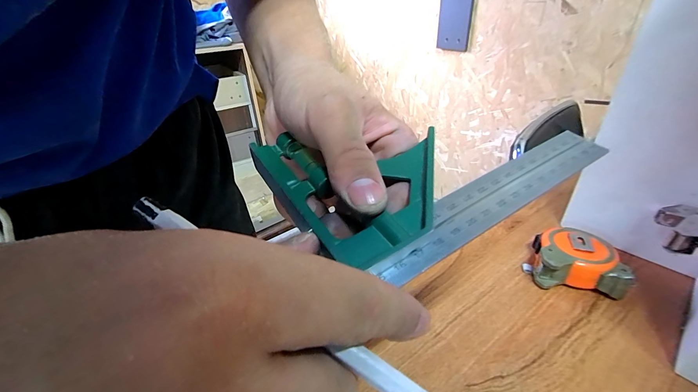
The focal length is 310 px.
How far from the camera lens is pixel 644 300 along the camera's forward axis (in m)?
0.35

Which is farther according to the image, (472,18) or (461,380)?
(472,18)

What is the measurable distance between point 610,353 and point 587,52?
2.939ft

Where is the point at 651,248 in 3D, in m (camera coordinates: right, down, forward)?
(0.388, 0.068, 0.395)

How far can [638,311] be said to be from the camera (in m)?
0.34

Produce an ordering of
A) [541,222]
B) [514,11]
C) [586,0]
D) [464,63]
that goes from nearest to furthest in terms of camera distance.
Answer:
[541,222] < [586,0] < [514,11] < [464,63]

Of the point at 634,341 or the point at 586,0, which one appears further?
the point at 586,0

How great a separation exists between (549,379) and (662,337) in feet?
0.47

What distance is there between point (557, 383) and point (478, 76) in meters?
1.09

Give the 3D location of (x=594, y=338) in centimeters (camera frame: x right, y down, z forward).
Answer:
(25.3, 14.7, 31.7)

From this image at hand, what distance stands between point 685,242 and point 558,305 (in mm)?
139

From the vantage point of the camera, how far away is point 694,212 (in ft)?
1.12

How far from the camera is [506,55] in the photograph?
1030mm

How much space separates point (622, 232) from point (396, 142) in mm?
420

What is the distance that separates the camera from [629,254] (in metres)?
0.41

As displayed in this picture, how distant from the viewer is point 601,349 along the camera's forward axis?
1.005ft

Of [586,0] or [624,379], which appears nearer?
[624,379]

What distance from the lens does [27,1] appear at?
0.492ft

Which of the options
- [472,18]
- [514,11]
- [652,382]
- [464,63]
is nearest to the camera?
[652,382]

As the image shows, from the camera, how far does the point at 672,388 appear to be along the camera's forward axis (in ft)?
0.91

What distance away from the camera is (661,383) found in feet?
0.92

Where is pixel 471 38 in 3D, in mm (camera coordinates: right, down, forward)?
(435, -557, 1090)

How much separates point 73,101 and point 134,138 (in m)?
0.06
